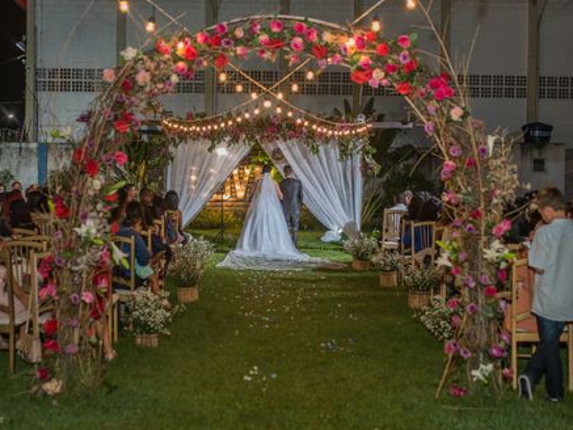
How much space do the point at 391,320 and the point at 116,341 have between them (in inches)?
130

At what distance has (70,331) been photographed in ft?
20.1

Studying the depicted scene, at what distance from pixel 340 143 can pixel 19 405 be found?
37.5 feet

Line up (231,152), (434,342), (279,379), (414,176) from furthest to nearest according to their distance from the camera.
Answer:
(414,176)
(231,152)
(434,342)
(279,379)

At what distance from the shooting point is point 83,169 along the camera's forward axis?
6196 mm

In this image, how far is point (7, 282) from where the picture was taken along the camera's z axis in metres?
6.83

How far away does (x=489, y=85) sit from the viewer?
984 inches

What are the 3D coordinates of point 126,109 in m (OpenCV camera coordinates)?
(-1.25, -0.83, 6.36)

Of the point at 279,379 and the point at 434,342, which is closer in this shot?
the point at 279,379

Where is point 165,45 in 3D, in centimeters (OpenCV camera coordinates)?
(-93, -131, 627)

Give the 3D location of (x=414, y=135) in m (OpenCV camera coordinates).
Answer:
(3.91, -2.42, 25.00)

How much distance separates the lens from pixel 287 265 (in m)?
15.3

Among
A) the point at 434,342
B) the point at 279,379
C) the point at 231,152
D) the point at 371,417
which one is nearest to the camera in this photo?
the point at 371,417

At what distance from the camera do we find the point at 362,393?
6383mm

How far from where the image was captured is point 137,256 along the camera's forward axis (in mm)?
8715

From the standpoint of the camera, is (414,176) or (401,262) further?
(414,176)

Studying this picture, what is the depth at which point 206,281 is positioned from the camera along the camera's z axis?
508 inches

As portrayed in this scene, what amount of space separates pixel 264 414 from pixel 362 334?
10.4 ft

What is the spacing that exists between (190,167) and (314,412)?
1211cm

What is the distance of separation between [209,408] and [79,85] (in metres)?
20.2

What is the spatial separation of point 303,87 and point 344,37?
18.6 meters

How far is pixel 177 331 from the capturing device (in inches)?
347

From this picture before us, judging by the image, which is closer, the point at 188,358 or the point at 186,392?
the point at 186,392
